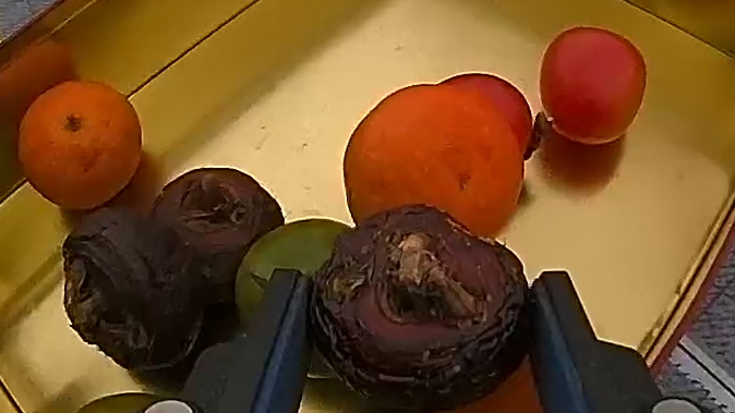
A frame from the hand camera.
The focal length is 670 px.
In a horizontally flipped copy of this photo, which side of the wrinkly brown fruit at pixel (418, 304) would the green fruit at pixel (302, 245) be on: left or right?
right

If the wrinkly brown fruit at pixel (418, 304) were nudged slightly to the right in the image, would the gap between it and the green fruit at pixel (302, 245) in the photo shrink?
no

